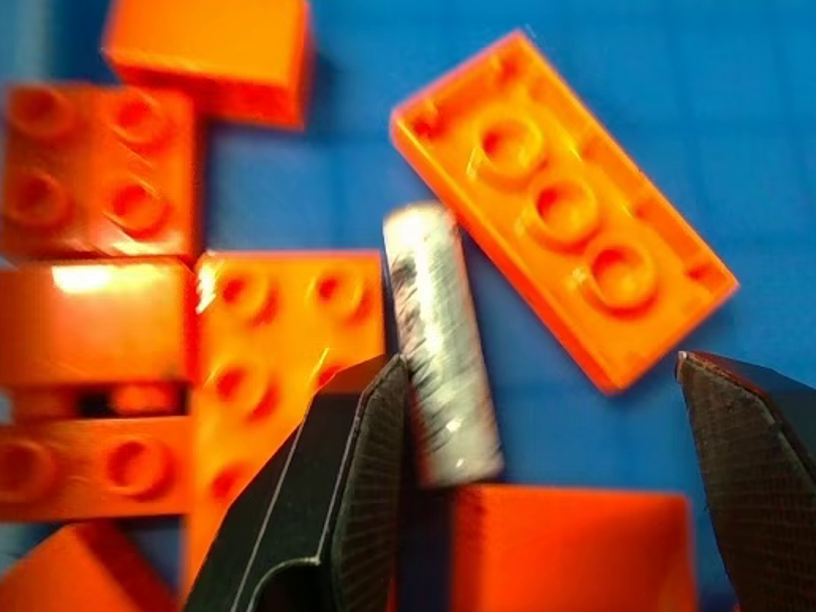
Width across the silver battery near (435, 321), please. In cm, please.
1.3 cm

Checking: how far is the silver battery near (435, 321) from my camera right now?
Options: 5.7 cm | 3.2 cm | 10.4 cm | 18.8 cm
10.4 cm

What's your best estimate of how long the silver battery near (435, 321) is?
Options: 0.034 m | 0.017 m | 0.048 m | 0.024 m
0.048 m

